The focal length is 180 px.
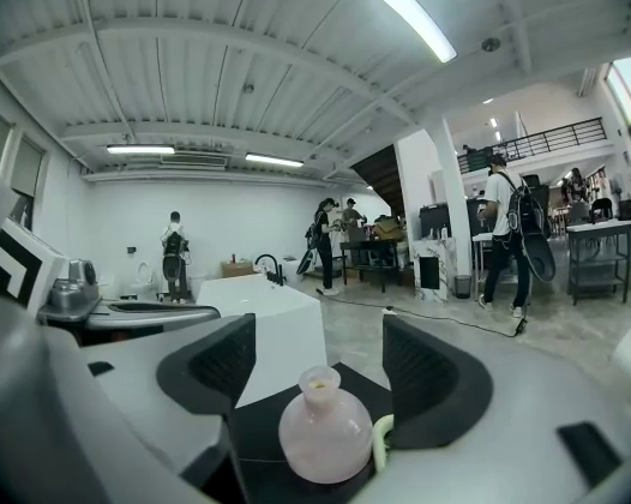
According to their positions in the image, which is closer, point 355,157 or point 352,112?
point 352,112

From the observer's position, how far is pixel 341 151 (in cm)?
384.8

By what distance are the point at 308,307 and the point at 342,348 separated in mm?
752

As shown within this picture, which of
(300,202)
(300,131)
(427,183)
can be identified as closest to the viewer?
(300,131)

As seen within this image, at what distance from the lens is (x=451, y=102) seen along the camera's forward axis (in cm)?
180.7

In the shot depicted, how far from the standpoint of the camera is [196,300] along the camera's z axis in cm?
324.7

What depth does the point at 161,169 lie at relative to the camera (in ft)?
9.73

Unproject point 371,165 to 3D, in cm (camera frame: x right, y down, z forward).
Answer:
(139.3, -214.2, 407.0)

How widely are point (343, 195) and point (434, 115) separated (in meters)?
3.68

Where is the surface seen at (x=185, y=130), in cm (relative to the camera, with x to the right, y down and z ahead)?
(-214.7, -192.0, 218.6)

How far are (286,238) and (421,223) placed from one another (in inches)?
135.51

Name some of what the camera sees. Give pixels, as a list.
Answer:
- small pink round-bellied bottle [325, 431]

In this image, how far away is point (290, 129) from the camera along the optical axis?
2.88m

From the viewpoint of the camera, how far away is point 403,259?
3.29 metres

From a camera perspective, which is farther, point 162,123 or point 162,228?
point 162,228

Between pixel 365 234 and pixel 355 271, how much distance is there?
958mm

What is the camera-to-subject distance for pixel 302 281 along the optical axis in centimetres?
465.7

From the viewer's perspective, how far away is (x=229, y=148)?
3.25 m
